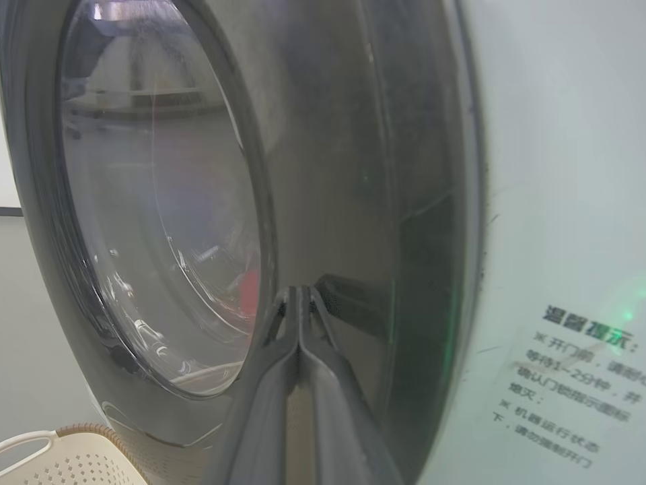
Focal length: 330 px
Tell me the distance from the viewpoint to pixel (3, 413). Roughly is fine.

About 20 inches from the camera.

In this picture, how far from the camera is pixel (96, 459)? Roughly is fine.

15 inches from the camera.

What's the distance to pixel (29, 404) from the camera position? Roughly is fine.

Looks like 21 inches.

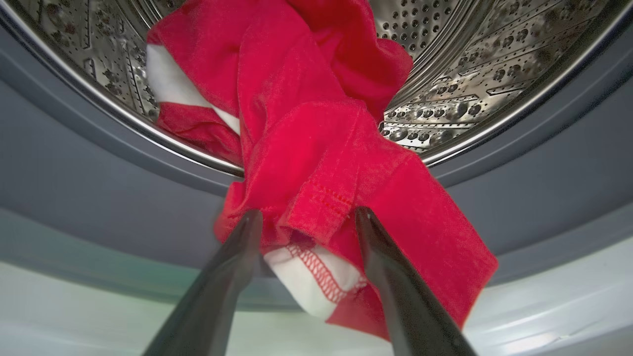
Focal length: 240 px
Tell me the distance from the viewpoint to pixel (224, 134). Roughly is fine.

About 6 inches from the camera.

In this picture, how far from the camera is pixel (236, 152)? Roughly is fine.

6 inches from the camera.

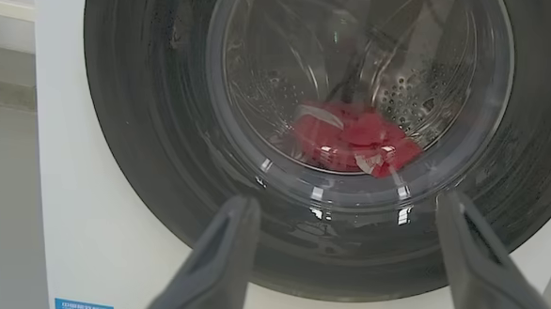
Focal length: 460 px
Tell me the distance from the viewpoint to pixel (418, 107). Roughly is fine.

About 19 inches from the camera.

In this picture, how far from the camera is pixel (89, 128)? Roughly is fine.

18 inches from the camera.

